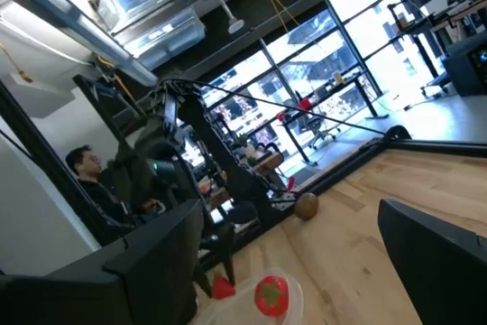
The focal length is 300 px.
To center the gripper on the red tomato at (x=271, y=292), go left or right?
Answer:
left
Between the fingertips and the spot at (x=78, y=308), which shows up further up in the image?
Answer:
the fingertips
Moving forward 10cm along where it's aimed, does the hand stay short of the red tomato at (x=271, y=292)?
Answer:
yep
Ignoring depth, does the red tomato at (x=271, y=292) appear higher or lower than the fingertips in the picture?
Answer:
lower
